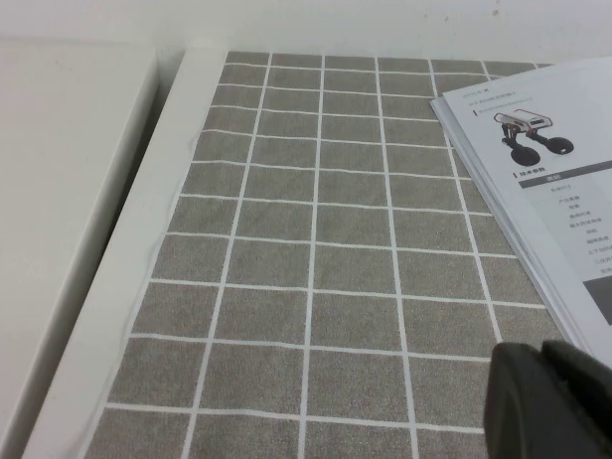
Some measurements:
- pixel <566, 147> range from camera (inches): 17.2
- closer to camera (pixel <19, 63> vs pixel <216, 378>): pixel <216, 378>
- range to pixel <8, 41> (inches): 21.2
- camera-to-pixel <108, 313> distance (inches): 12.2
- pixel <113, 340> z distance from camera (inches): 11.7
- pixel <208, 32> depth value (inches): 20.8
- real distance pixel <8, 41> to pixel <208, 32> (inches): 7.1
